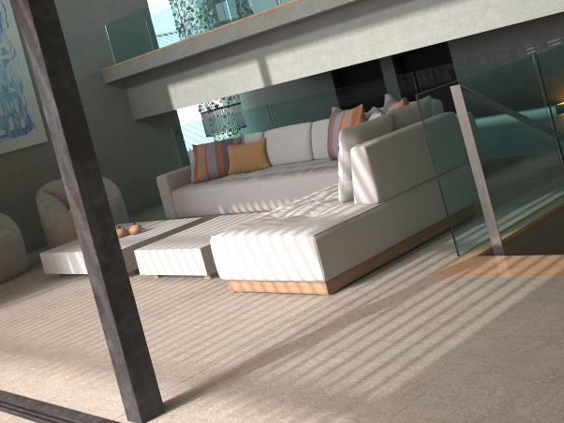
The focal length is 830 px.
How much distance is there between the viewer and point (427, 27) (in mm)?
7266

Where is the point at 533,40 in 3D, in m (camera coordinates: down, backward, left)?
(-1.75, -8.40, -2.60)

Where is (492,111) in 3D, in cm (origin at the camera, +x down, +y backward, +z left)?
(-63, -526, -134)

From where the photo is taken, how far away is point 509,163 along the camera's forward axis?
5.33 m

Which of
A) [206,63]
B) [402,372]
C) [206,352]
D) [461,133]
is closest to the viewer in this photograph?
[402,372]

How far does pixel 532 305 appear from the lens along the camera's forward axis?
12.6ft

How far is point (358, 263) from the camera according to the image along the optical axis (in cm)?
496

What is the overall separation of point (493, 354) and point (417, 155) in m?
2.15

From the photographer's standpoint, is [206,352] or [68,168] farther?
[206,352]

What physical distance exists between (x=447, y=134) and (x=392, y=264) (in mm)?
867

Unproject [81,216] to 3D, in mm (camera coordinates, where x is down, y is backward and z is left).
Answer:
(20, -3597, 864)

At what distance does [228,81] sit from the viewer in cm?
948

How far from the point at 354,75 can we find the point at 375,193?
561 cm

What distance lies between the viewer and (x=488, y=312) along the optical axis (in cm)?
391

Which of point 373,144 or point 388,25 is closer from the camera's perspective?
point 373,144

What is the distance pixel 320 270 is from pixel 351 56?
377 cm

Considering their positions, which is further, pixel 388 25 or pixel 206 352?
pixel 388 25

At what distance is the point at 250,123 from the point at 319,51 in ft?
7.00

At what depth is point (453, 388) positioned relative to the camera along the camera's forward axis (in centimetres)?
322

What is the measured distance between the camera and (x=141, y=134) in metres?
11.2

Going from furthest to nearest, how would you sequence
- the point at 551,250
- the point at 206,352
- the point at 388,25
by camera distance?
1. the point at 388,25
2. the point at 551,250
3. the point at 206,352

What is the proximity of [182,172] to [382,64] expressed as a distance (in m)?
2.84

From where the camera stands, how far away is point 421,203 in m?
5.35
